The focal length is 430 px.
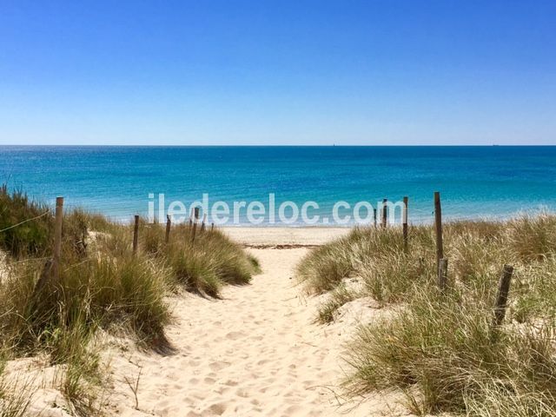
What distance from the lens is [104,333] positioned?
17.4ft

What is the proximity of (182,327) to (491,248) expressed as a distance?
5481 mm

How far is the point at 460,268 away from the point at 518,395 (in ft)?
13.8

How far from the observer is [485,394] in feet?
10.7

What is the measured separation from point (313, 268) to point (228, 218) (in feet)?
72.4

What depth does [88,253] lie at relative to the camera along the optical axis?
805cm

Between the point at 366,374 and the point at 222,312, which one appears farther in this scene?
the point at 222,312

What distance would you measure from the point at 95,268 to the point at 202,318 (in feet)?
8.40

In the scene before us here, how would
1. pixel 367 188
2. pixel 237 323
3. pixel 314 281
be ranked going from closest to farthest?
pixel 237 323
pixel 314 281
pixel 367 188

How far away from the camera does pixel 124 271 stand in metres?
6.04

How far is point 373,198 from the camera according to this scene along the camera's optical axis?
41.9m

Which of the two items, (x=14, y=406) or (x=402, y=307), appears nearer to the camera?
(x=14, y=406)

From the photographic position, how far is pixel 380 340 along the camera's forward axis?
4543mm

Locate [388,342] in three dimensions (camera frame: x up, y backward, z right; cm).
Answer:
(-137, -440, 113)

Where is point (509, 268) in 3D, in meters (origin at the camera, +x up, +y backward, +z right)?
(-0.58, -4.14, 2.23)

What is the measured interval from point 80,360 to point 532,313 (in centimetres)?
467

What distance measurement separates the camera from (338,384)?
485cm

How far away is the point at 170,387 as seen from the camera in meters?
4.80

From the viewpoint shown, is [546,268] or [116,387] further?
[546,268]

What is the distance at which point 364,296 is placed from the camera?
714 centimetres

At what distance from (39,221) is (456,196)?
39847mm

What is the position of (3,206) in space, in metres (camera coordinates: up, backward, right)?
(0.04, -8.27, -5.27)

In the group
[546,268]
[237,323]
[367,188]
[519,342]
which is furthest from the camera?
[367,188]
